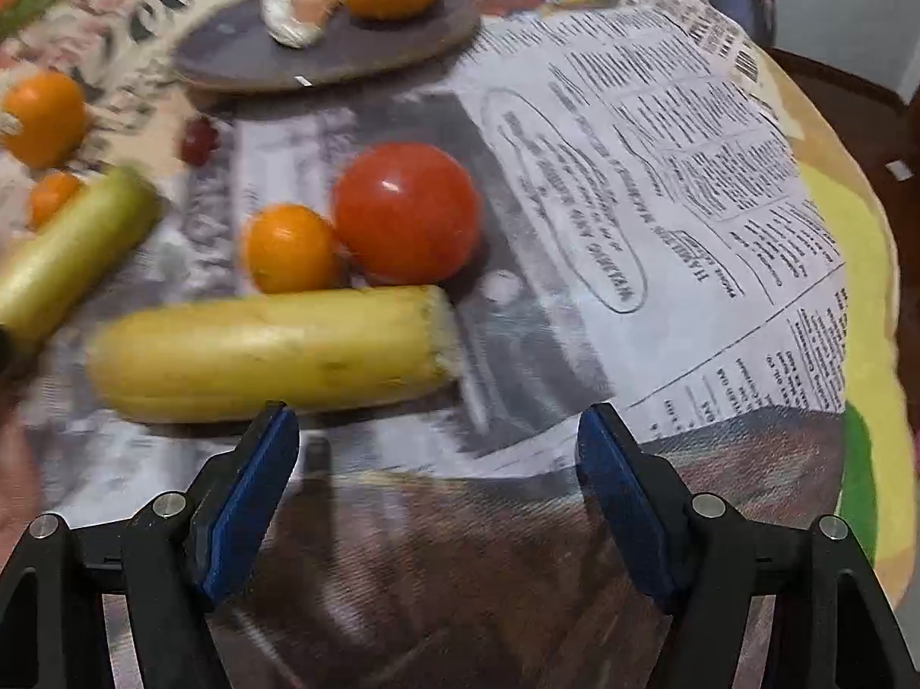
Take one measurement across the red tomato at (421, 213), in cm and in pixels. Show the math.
Real span ≈ 4.5 cm
Opposite edges: (333, 213), (480, 213)
Span in the image = 480 - 333 = 147 px
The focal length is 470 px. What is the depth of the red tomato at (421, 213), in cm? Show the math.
Depth = focal length × real span / span in the image = 470 × 4.5 / 147 = 14.4 cm
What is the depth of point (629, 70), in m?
0.221
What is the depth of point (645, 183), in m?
0.177
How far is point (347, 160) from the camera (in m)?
0.191
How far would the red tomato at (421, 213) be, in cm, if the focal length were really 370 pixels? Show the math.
Depth = focal length × real span / span in the image = 370 × 4.5 / 147 = 11.3 cm
